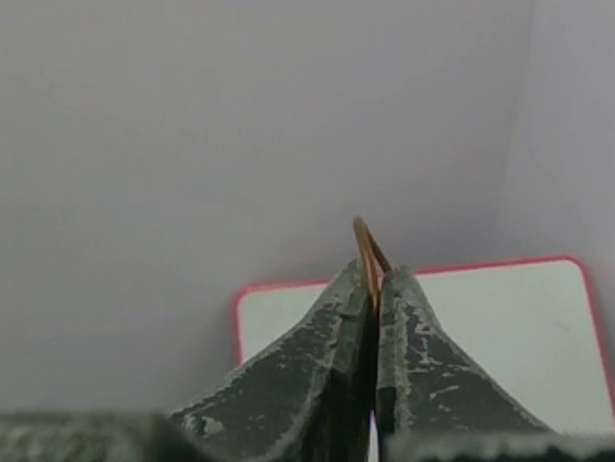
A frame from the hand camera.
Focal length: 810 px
Guess how far the spot at pixel (436, 279) is from the lens. I need it in cm. Number only.
93.2
So how far away from us is the spot at pixel (185, 232) in this picture in cm? Number only.
82.9
Give me the depth of the spot at pixel (122, 141). I need it in cm. Number only.
74.3
From the camera, how far is the spot at pixel (397, 94) in cm? Number only.
88.6
The spot at pixel (75, 345) further away than the spot at pixel (604, 339)? Yes or no?
No.
Tell me if the spot at pixel (539, 386) is beyond 220 centimetres from the camera. Yes or no?
No.
